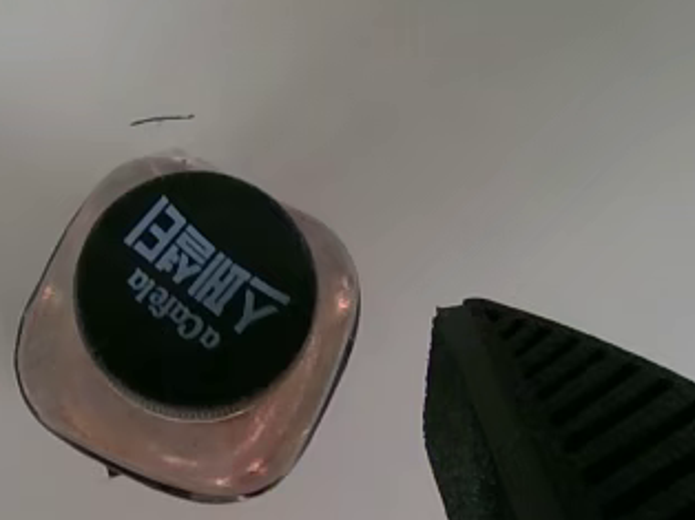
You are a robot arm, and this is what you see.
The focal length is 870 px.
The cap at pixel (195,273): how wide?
around 0.037m
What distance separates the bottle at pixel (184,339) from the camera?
around 0.130m
